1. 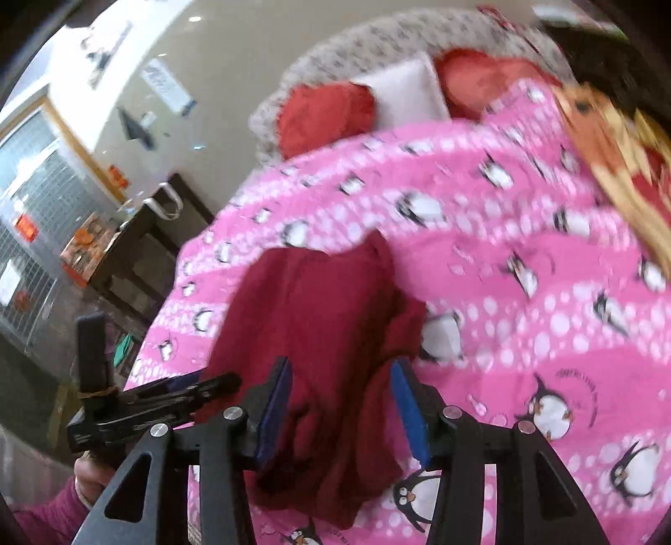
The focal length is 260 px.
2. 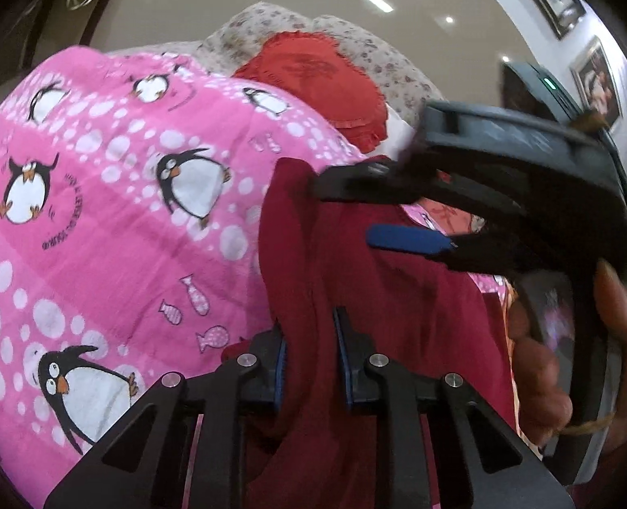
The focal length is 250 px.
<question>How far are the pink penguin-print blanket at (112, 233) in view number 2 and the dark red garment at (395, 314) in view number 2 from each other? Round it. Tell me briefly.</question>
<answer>Estimated: 0.19 m.</answer>
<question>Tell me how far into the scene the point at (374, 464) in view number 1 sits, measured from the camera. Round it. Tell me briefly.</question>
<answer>Around 0.15 m.</answer>
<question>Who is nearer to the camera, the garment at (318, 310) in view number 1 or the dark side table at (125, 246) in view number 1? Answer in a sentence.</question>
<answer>The garment is the nearer one.</answer>
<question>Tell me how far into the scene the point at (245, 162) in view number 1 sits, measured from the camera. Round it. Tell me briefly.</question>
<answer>About 1.40 m.</answer>
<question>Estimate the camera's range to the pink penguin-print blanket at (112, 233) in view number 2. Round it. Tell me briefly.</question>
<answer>Roughly 0.10 m.</answer>
